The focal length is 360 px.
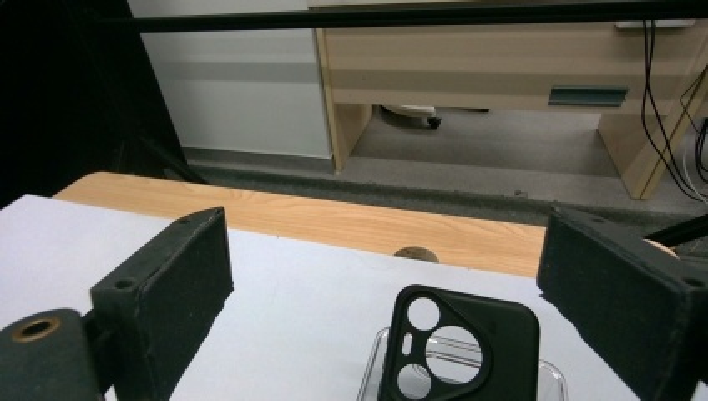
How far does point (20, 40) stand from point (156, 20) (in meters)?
0.43

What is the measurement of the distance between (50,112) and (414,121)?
1585mm

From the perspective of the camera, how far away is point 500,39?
1.15 meters

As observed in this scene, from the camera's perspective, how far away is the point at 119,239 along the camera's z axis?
1.373 feet

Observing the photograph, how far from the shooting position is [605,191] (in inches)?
54.96

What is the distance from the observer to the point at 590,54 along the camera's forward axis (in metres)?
1.10

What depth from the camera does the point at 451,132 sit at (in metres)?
1.87

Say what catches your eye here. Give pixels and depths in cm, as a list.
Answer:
- black phone case (460, 346): 19.1 cm

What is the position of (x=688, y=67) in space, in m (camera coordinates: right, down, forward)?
(0.969, -0.382, 1.041)

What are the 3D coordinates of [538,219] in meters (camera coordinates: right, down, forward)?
(0.670, 0.071, 1.303)

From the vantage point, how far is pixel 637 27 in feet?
3.36

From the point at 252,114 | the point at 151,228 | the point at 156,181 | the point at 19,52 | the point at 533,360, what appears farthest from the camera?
the point at 252,114

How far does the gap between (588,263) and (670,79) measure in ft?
4.54

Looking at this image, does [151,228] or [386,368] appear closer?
[386,368]

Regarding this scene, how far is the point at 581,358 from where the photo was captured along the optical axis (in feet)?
0.86

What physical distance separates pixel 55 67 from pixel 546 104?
5.489ft

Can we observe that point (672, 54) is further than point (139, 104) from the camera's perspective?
No

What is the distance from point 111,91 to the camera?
1.31 m
